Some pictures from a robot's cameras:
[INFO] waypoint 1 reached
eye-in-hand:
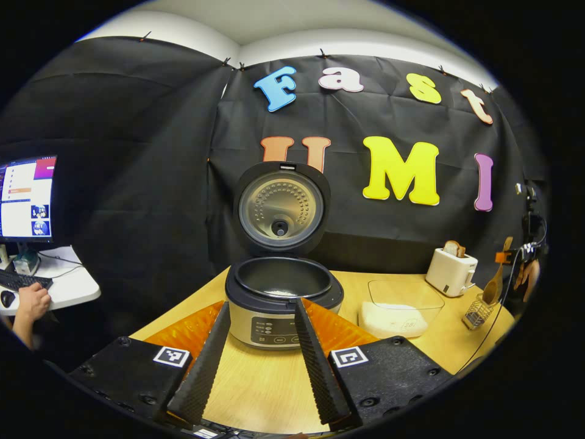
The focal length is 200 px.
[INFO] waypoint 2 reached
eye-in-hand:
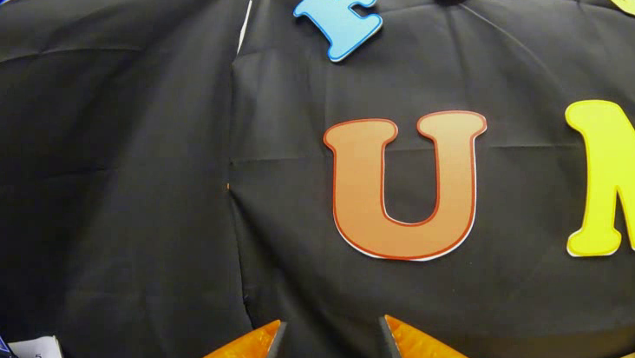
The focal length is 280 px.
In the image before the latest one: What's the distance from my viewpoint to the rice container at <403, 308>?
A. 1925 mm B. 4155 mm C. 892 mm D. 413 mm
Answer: D. 413 mm
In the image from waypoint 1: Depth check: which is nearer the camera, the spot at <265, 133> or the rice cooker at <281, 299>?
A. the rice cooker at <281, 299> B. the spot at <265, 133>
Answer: A. the rice cooker at <281, 299>
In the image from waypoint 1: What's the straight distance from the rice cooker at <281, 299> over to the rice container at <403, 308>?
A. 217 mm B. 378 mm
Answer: B. 378 mm
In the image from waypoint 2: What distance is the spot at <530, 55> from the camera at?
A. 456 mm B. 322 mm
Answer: B. 322 mm
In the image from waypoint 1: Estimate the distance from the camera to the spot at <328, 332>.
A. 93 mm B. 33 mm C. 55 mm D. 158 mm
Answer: A. 93 mm
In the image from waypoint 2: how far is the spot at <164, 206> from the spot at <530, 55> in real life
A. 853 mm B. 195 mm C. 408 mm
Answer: A. 853 mm
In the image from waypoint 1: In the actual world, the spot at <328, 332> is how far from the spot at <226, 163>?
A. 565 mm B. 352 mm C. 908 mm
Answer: C. 908 mm
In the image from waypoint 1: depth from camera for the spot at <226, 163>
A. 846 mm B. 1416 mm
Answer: A. 846 mm
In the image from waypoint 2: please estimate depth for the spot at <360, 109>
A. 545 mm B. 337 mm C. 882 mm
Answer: A. 545 mm
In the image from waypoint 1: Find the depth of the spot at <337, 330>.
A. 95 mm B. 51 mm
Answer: A. 95 mm
